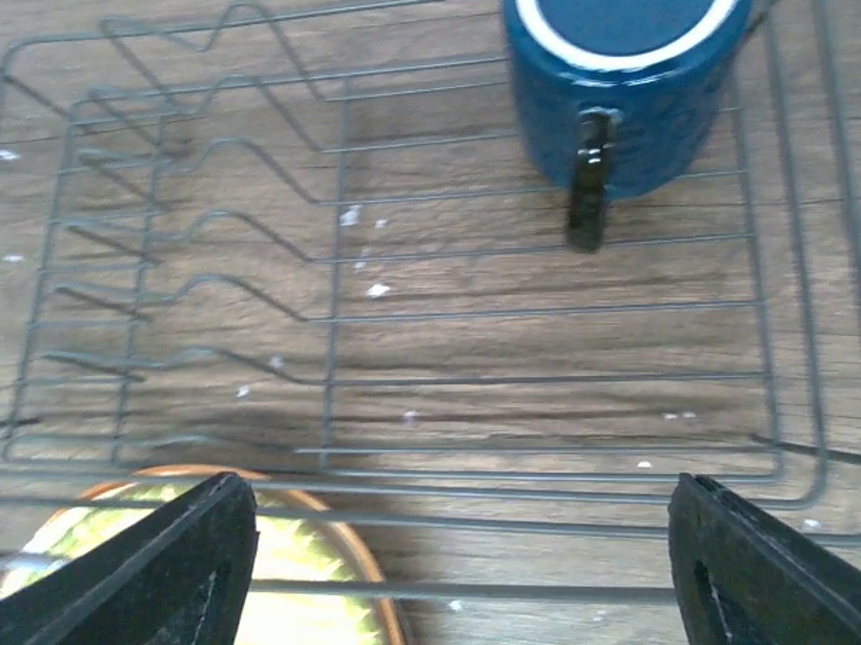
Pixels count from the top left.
Operator: In the approach direction, what's the distance between the fingertips and the small bowl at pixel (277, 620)?
A: 0.08 meters B: 0.22 meters C: 0.36 meters D: 0.13 meters
Robot: A
Operator: What is the two-direction offset between the gripper axis and the small bowl?
A: left 0.07 meters and up 0.14 meters B: right 0.07 meters and down 0.14 meters C: right 0.07 meters and up 0.14 meters D: left 0.07 meters and down 0.14 meters
Robot: D
Operator: Along the gripper's pointing direction, would the dish rack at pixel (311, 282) lie beyond a 0.1 meters advance?
A: Yes B: No
Robot: A
Operator: left/right distance from the fingertips to the dish rack
A: right 0.08 meters B: left 0.08 meters
Robot: B
